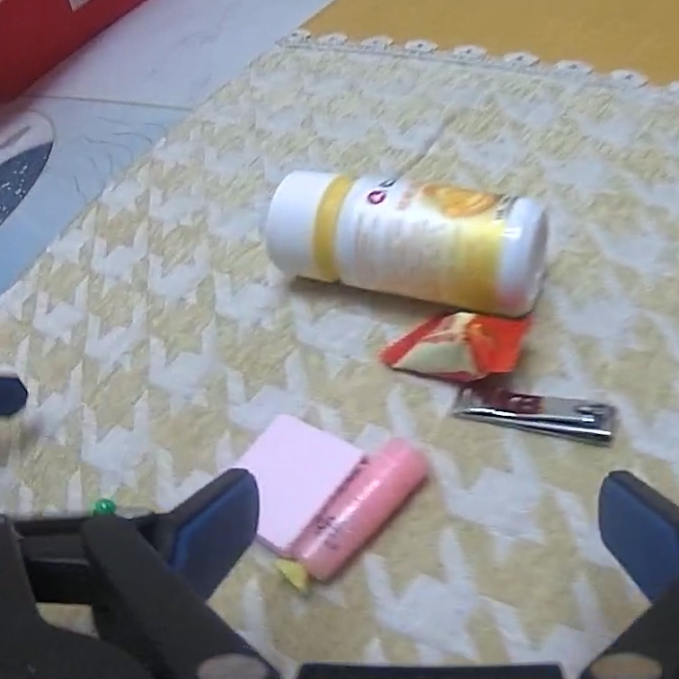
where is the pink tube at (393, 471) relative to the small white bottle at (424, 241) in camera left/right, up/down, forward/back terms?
0.9 cm to the left; 7.8 cm down; 3.1 cm back

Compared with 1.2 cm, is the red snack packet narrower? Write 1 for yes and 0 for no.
0

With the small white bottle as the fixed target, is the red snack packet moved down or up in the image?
up

